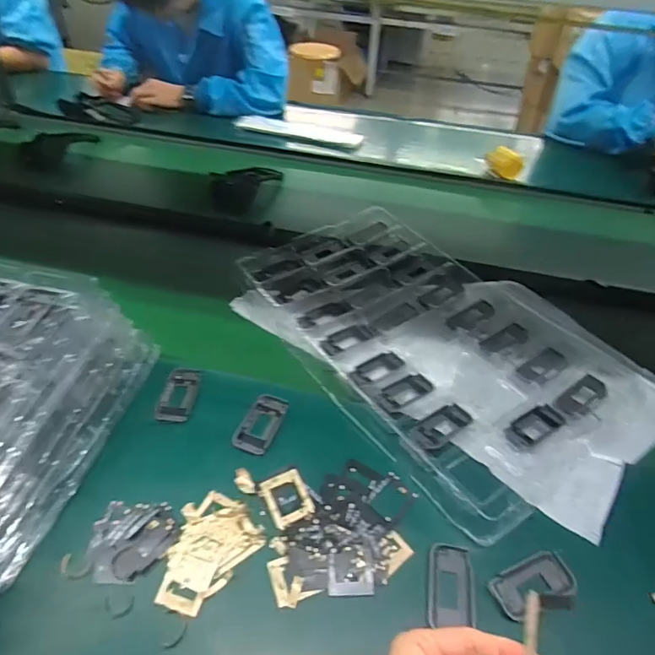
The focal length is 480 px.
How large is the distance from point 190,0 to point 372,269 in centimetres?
91.1

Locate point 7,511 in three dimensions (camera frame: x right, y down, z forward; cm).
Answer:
(-26.8, 15.4, 40.2)

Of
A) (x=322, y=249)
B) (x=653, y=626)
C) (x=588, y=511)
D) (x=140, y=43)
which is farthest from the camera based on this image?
(x=140, y=43)

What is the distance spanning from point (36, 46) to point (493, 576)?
176.2 centimetres

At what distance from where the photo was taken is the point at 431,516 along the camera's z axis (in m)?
0.486

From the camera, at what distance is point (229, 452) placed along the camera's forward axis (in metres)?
0.520

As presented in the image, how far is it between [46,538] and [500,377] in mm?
529

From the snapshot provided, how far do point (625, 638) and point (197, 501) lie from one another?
40.8 cm

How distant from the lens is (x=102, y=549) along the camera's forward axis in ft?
1.458

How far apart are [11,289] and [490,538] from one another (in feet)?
1.740

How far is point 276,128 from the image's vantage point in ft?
3.886

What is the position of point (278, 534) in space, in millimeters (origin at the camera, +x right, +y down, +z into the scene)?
(-47, 199, 462)

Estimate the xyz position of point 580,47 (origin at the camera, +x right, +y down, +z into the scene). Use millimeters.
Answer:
(621, -687, 1182)

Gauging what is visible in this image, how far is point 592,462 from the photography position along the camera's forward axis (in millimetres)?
518

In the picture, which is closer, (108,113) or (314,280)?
(314,280)

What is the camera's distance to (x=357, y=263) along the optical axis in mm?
802

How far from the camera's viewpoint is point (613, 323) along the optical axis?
3.130 feet

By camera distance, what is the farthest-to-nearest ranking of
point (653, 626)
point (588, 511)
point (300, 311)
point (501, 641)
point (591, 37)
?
1. point (591, 37)
2. point (300, 311)
3. point (588, 511)
4. point (653, 626)
5. point (501, 641)

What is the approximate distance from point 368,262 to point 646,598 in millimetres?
544

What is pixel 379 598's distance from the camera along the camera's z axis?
42.8 centimetres

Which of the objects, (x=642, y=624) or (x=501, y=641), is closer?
(x=501, y=641)

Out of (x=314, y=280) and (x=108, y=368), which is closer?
(x=108, y=368)

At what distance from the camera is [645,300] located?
2.872 feet
